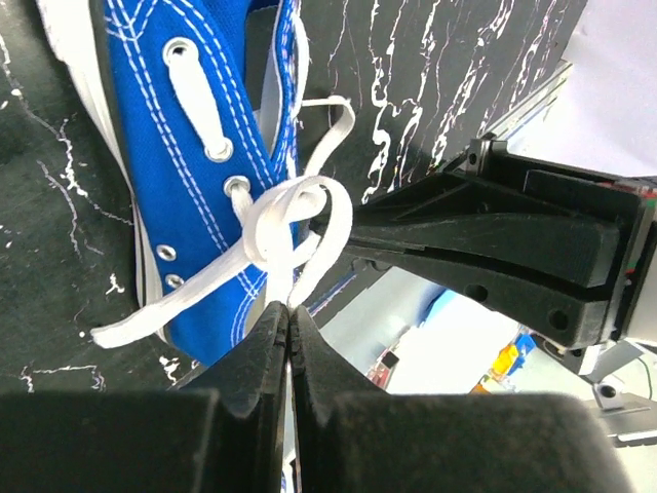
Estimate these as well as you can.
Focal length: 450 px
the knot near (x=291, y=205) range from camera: 0.156 meters
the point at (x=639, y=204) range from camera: 0.159 meters
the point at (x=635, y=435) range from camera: 0.748 meters
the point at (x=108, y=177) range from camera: 0.176 meters
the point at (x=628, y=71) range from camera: 0.586 meters
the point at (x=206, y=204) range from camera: 0.160 meters
